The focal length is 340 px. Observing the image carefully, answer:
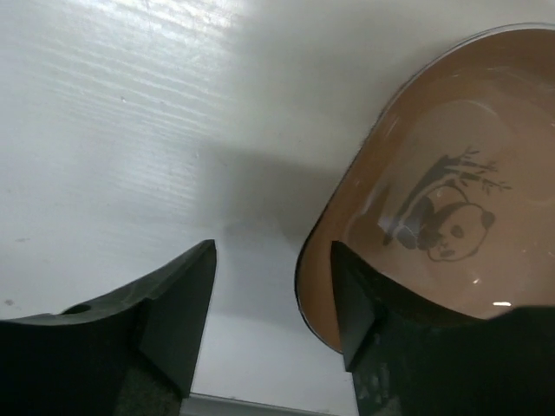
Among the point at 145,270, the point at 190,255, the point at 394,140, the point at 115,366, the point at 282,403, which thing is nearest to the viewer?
the point at 115,366

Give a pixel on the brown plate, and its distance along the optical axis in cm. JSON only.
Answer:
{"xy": [434, 235], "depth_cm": 16.6}

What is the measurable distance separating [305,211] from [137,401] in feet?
0.336

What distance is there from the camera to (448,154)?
0.491 ft

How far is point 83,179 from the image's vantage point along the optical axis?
0.148 metres

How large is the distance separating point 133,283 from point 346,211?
0.321ft

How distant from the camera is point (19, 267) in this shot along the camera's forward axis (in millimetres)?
166

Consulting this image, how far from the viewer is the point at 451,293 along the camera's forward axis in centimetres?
18.2

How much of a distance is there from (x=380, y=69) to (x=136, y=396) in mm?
133

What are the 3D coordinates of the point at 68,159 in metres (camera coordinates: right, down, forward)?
(-0.092, -0.020, 0.144)

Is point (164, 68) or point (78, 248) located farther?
point (78, 248)

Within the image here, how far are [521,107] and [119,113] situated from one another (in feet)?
0.544

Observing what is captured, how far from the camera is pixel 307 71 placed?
133mm

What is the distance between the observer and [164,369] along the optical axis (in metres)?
0.088

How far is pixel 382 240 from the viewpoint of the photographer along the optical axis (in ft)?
0.545

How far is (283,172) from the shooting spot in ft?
0.493

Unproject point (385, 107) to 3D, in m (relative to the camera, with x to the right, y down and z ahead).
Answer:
(0.042, -0.040, 0.140)

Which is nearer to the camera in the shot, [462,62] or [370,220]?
[462,62]
